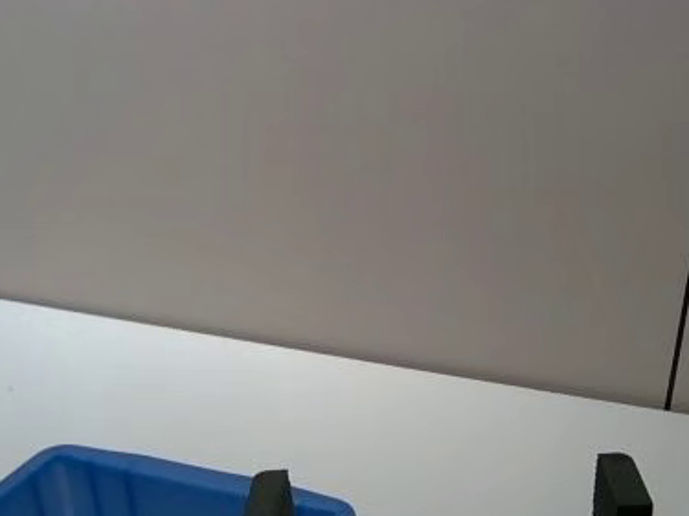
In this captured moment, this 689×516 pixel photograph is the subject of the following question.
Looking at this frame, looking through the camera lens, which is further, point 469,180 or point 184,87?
point 184,87

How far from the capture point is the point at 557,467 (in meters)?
0.477

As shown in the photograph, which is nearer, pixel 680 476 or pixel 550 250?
pixel 680 476

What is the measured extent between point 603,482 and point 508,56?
408mm

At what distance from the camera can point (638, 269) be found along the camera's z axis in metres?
0.518

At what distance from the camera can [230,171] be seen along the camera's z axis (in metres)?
0.622

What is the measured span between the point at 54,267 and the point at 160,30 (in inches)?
10.46

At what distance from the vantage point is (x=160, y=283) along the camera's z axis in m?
0.691

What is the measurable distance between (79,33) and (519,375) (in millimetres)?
459

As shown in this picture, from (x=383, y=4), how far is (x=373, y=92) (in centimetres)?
6.3

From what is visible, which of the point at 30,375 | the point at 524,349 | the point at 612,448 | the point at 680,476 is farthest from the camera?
the point at 30,375

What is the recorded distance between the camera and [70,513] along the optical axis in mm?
400

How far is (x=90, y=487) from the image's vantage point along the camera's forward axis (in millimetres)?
390

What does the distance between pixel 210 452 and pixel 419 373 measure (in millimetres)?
182

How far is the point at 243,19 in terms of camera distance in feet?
1.893

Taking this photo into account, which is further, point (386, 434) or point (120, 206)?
point (120, 206)

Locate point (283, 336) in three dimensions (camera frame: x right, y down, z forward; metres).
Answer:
(-0.053, 0.072, 0.659)

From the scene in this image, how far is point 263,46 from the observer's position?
577mm

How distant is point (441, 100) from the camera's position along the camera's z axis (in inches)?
21.11

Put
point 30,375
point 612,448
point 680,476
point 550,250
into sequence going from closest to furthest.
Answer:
point 680,476
point 612,448
point 550,250
point 30,375

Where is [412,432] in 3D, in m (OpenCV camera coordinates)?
(0.050, 0.128, 0.522)

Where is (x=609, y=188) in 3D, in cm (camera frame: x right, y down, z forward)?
(19.1, -5.1, 50.8)

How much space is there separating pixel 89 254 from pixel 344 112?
29.8 centimetres
